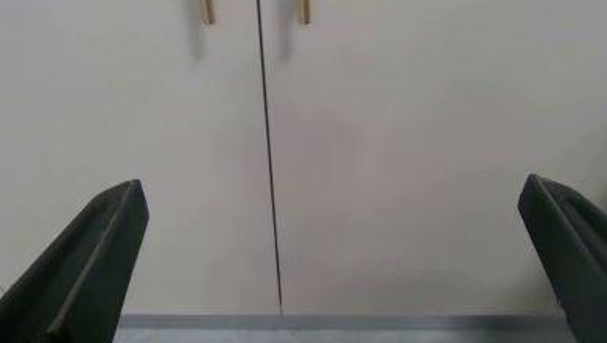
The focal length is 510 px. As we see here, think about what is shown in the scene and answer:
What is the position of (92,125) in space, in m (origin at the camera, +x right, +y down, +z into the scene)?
(-0.216, -0.046, 0.519)

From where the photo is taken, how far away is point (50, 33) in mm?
459

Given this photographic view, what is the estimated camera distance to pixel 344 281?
678mm

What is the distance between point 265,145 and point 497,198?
0.902 feet

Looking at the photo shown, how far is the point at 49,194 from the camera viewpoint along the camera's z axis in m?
0.574

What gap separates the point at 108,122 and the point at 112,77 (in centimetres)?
5.2

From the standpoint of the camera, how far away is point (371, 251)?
0.642m

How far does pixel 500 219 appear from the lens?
606 mm

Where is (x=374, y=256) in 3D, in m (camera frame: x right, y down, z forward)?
(0.090, 0.110, 0.646)

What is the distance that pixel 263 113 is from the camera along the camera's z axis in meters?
0.513

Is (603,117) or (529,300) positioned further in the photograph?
(529,300)

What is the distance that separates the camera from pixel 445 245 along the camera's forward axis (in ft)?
2.080

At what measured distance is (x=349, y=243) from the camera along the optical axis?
631 mm

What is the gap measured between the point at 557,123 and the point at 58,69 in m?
0.495

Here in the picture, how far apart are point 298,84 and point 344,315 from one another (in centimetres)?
37.7

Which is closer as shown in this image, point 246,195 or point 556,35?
point 556,35

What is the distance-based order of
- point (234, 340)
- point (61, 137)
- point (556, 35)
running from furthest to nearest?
point (234, 340) > point (61, 137) > point (556, 35)

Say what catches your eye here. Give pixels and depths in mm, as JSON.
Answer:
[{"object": "cabinet doors", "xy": [274, 83], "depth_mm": 494}]
